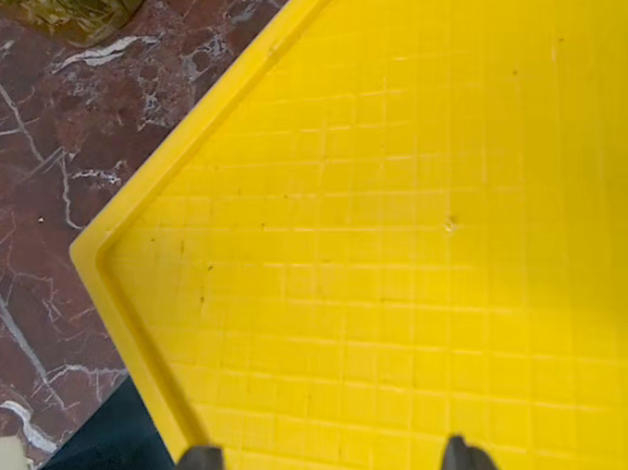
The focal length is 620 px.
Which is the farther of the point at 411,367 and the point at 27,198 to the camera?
the point at 27,198

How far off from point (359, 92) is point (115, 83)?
16.40 inches

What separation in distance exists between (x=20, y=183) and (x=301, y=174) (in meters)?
0.464

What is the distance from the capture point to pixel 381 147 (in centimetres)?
18.6

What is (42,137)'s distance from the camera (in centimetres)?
57.6

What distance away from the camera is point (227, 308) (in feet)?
0.658

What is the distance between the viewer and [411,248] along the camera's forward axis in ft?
0.583

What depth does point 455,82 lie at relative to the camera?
17.8 centimetres

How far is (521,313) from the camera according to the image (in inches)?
6.42

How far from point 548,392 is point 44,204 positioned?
19.73 inches

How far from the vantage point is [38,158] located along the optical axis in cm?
57.4

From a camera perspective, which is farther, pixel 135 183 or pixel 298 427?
pixel 135 183

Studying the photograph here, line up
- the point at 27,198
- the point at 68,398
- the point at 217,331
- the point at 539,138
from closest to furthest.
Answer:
1. the point at 539,138
2. the point at 217,331
3. the point at 68,398
4. the point at 27,198

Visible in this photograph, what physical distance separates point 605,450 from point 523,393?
0.066ft

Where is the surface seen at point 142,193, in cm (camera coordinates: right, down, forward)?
(-5.9, -1.5, 21.8)

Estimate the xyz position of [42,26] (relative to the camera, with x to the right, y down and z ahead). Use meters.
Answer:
(-0.246, -0.178, 0.547)

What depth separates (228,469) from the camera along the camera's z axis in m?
0.192

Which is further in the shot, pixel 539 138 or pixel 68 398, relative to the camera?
pixel 68 398

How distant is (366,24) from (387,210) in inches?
2.26

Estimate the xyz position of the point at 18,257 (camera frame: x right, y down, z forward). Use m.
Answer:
(-0.257, 0.014, 0.560)

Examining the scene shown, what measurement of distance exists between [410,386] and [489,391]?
21mm

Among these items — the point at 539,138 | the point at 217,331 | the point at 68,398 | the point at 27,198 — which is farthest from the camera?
the point at 27,198

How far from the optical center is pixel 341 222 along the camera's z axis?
188mm
